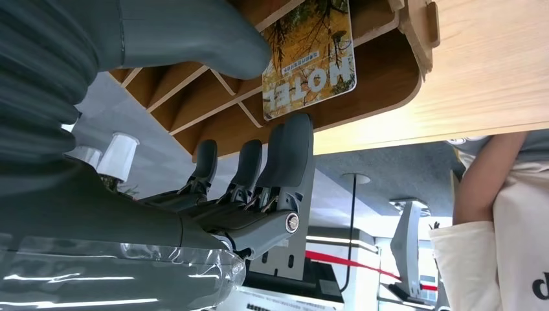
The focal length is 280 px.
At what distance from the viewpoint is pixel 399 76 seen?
0.11 metres

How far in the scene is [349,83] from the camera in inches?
4.03

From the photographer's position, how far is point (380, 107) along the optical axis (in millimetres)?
114

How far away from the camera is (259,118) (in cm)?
16.4

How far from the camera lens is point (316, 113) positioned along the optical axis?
141 mm

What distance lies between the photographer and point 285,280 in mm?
962

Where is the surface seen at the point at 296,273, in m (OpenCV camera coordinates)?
(0.082, 0.403, 0.978)

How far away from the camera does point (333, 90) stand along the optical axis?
0.11 metres

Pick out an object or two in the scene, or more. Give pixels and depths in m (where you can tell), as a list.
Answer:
- card (310, 59)
- rack (382, 85): 0.118 m

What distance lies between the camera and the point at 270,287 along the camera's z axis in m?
0.94
